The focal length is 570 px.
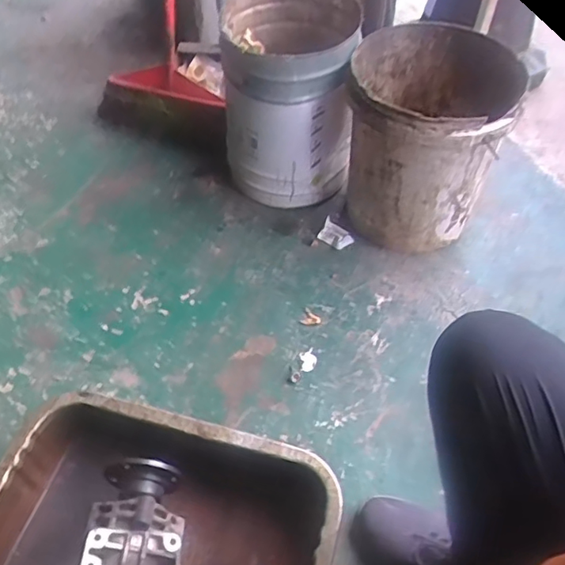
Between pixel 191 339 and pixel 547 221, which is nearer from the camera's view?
pixel 191 339

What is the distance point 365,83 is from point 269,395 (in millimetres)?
607

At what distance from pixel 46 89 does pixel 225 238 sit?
682 millimetres

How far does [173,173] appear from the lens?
3.992 ft

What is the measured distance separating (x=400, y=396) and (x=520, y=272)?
360 millimetres

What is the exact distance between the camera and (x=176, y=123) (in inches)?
48.22

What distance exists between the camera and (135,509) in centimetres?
65.5

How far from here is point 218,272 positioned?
1065 mm

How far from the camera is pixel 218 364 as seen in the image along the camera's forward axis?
94.2cm

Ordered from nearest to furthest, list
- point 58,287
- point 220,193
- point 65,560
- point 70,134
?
point 65,560, point 58,287, point 220,193, point 70,134

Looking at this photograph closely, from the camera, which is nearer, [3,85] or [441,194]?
[441,194]

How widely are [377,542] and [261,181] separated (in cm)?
67.2

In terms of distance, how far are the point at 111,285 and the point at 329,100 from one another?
1.695 ft

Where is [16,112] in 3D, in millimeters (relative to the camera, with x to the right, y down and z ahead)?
(-625, -399, 1330)

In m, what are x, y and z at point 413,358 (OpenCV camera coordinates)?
(0.222, 0.128, 0.958)

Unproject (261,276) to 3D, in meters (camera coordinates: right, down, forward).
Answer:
(-0.039, -0.011, 1.052)

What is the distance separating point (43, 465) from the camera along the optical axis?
0.78 metres

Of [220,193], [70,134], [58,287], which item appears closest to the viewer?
[58,287]

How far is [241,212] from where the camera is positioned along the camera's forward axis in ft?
3.80

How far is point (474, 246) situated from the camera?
111.2 centimetres

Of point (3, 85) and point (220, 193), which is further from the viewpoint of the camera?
point (3, 85)

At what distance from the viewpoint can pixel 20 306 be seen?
3.320ft

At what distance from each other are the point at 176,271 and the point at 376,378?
419 mm
